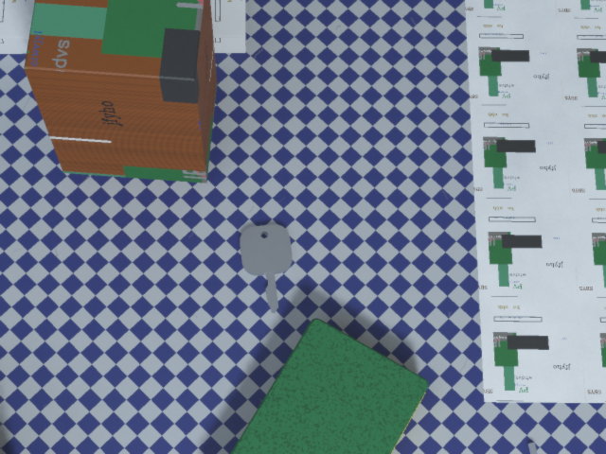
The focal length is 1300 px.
Along the camera's viewing axis, the box at (126,85) is 618 millimetres out.
Measured in 3D, the distance from the point at (465,67) to the box at (126,85) is 228 millimetres.
The Euclidean distance from the point at (561,349) to the key at (266,255) measures 167 millimetres.
The z-distance from the camera to the key at (266,255) is 708 millimetres.
The point at (65,48) lies at a distance from the point at (383,192) of about 205 millimetres.
Straight-line distance, the point at (597,307) to the point at (488,51): 165 millimetres.
